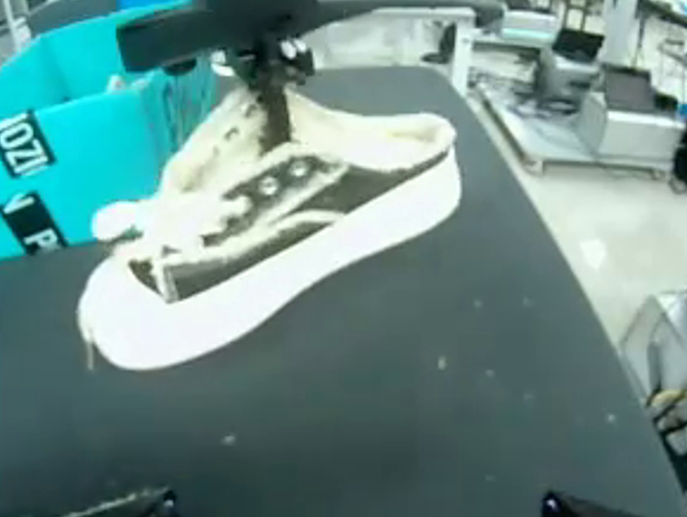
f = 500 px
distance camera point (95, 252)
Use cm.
48 centimetres.
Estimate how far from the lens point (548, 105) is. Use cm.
220 centimetres.
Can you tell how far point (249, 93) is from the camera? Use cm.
28 centimetres.
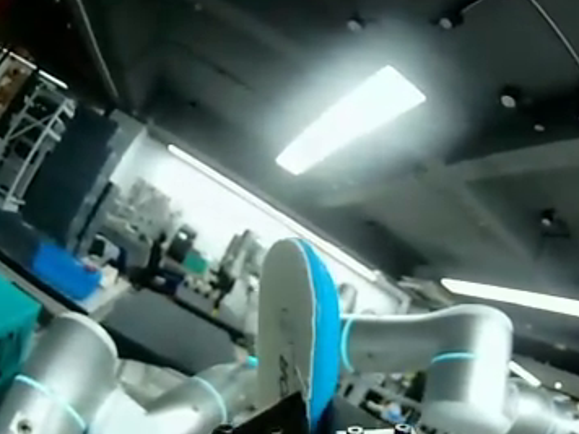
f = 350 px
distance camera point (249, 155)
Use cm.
484 centimetres.
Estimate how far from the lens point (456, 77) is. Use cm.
216 centimetres.
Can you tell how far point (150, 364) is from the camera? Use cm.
120 centimetres.
